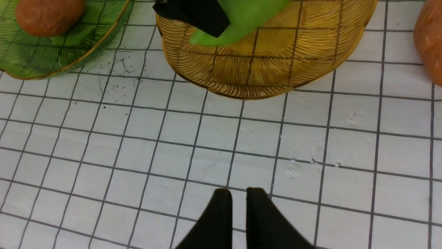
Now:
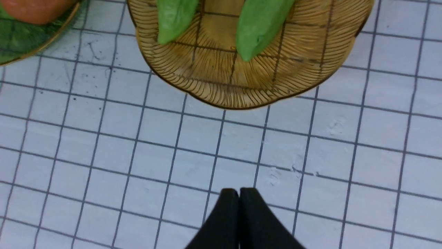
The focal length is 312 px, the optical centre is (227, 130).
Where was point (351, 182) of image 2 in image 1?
[376, 171]
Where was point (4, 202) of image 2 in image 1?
[29, 204]
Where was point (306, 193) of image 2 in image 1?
[328, 185]
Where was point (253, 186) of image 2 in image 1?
[270, 181]
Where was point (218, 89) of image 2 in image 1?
[236, 87]
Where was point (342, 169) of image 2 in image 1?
[366, 159]
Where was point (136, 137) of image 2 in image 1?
[157, 138]
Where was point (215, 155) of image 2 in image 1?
[233, 151]
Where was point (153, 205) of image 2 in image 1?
[171, 202]
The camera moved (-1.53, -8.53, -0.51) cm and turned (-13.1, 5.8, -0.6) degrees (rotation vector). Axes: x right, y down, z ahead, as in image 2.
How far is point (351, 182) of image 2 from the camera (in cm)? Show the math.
Same point in image 1: (376, 171)
Lens distortion: small
Without the rotation = (376, 171) rotated by (13.1, -5.8, 0.6) degrees = (338, 100)
Disparity in y = 100 − 182 = -82 px
Pixels from centre = 100 − 130 = -30 px
Depth = (focal length × move down − pixels from centre × move ahead) ÷ disparity = (312 × (-8.53) − (-30) × (-0.51)) ÷ (-82) = (-2661.36 − 15.3) ÷ (-82) = -2676.66 ÷ (-82) = 32.6 cm
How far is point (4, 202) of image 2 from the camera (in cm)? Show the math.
Same point in image 1: (29, 204)
Lens distortion: small
Without the rotation = (29, 204) rotated by (13.1, -5.8, 0.6) degrees = (-13, 132)
Disparity in y = 132 − 202 = -70 px
Pixels from centre = 132 − 130 = 2 px
Depth = (focal length × move down − pixels from centre × move ahead) ÷ disparity = (312 × (-8.53) − 2 × (-0.51)) ÷ (-70) = (-2661.36 − (-1.02)) ÷ (-70) = -2660.34 ÷ (-70) = 38.0 cm
